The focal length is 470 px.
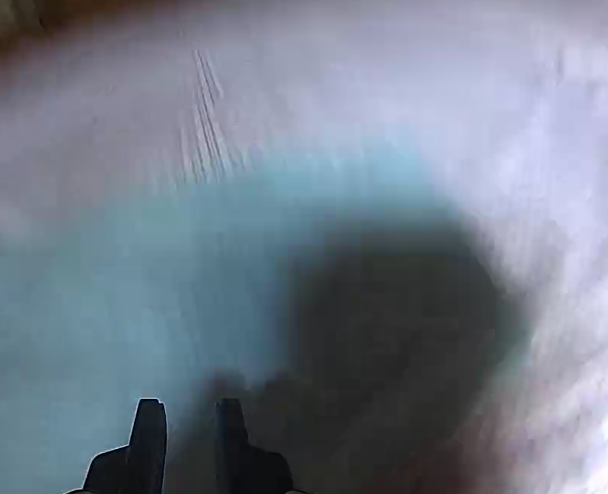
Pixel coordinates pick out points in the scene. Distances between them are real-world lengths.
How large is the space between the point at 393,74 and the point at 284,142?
99mm

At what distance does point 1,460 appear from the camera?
0.355 ft

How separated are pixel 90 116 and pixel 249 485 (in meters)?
0.381

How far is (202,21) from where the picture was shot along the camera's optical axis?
628 millimetres

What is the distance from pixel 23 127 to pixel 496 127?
451 millimetres

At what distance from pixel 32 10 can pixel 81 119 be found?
9.292 feet

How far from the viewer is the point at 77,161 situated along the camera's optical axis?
288 millimetres

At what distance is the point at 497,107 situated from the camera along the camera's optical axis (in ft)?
0.726

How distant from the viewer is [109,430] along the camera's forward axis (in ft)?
0.381

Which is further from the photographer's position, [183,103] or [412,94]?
[183,103]

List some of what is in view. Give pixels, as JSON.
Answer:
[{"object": "pants", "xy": [39, 315]}]

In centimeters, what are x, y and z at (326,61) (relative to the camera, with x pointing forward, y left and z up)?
(32.5, -2.2, 13.5)

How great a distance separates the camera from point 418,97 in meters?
0.244

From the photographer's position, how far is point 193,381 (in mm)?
129

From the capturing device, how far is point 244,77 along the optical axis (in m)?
0.336

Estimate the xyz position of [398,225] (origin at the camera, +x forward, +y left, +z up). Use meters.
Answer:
(0.165, -0.034, 0.008)

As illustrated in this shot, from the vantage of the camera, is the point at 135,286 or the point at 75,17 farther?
the point at 75,17

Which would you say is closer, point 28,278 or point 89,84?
point 28,278
